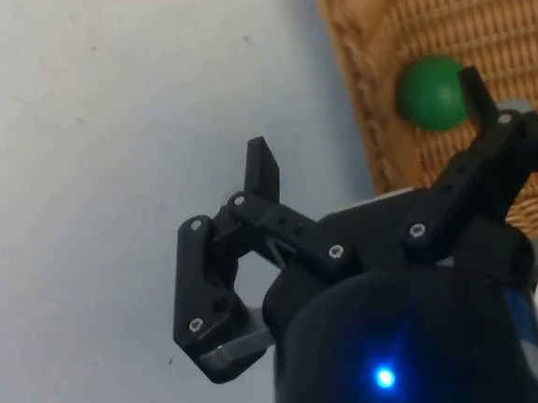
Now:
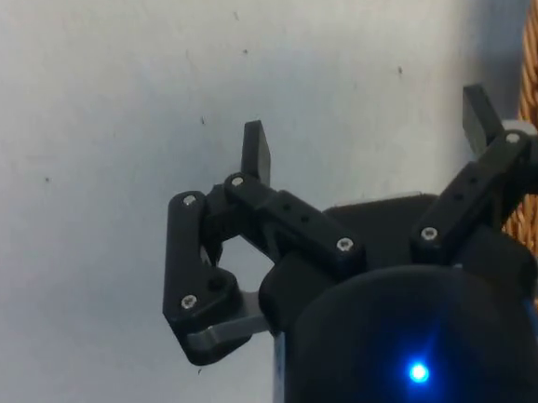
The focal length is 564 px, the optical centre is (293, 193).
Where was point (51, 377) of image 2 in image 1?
[40, 383]
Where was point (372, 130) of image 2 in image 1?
[243, 102]
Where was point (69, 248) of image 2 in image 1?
[11, 260]
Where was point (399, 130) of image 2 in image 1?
[270, 97]
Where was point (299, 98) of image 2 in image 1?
[161, 82]
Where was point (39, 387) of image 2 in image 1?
[34, 393]
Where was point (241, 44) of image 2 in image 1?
[88, 41]
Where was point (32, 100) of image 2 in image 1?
out of view
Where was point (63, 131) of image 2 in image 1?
out of view
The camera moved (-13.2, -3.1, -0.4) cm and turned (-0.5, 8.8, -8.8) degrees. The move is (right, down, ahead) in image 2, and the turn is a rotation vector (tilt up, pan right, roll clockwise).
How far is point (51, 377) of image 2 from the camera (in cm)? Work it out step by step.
Match in image 1: (40, 383)
Lens distortion: small
Corrected for the turn = (40, 383) rotated by (0.5, -8.8, 8.8) degrees = (-101, 343)
Parallax in x = -101 - 51 = -152 px
Pixels from centre = -101 - 293 = -394 px
Depth = (focal length * move right - pixels from centre * move ahead) / parallax = (564 * (-13.2) - (-394) * (-0.4)) / (-152) = (-7444.8 - 157.6) / (-152) = -7602.4 / (-152) = 50.0 cm
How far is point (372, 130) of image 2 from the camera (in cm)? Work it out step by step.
Match in image 1: (243, 102)
Lens distortion: small
Corrected for the turn = (243, 102) rotated by (0.5, -8.8, 8.8) degrees = (169, 81)
Parallax in x = 169 - 372 = -203 px
Pixels from centre = 169 - 293 = -124 px
Depth = (focal length * move right - pixels from centre * move ahead) / parallax = (564 * (-13.2) - (-124) * (-0.4)) / (-203) = (-7444.8 - 49.6) / (-203) = -7494.4 / (-203) = 36.9 cm
